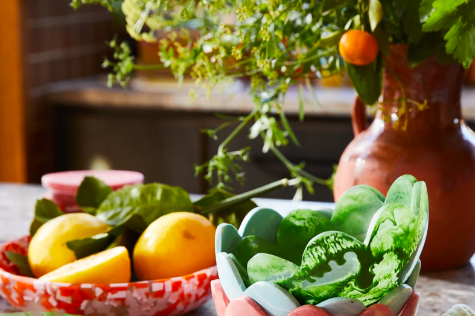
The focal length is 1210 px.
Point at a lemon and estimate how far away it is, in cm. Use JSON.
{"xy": [95, 269], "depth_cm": 105.2}
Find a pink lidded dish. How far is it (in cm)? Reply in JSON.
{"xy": [75, 177], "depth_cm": 138.2}
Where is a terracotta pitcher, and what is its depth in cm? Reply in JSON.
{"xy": [427, 155], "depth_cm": 120.4}
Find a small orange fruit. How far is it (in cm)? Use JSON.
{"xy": [358, 47], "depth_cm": 112.1}
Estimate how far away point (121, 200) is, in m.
1.153
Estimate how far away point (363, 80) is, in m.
1.174
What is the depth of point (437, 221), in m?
1.215
